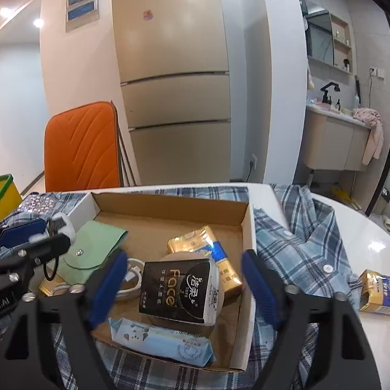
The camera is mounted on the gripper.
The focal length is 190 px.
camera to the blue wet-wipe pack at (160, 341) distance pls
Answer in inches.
That's 3.8 in.
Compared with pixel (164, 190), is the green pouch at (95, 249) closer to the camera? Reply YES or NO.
YES.
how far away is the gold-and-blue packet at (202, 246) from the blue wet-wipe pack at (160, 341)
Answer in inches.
About 4.4 in.
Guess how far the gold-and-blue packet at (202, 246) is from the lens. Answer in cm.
I'd say 19.3 cm.
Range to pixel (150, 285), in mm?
Pixel (150, 285) sits about 133 mm away.
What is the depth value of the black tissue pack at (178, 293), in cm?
The camera is 11.9 cm from the black tissue pack at (178, 293).
